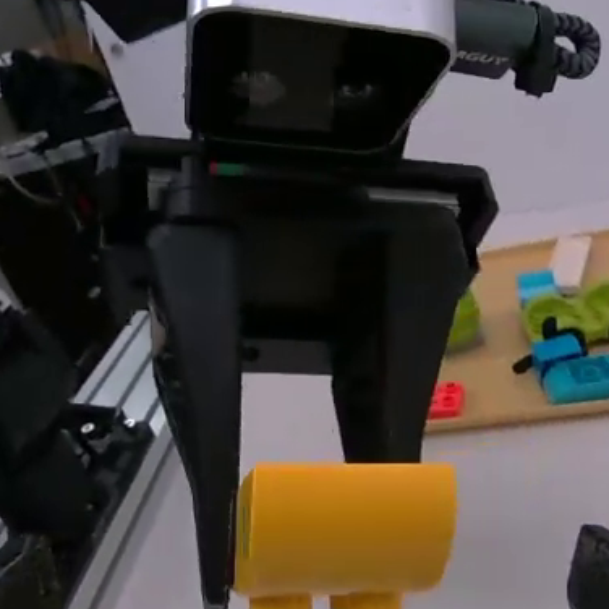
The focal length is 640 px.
1. what correction lines the end effector up with the yellow block near 345,528? horizontal and vertical
right 0.4 cm and up 0.8 cm
2. How far is the yellow block near 345,528 from where the picture was taken?
1. 13.6 cm
2. 9.1 cm
2
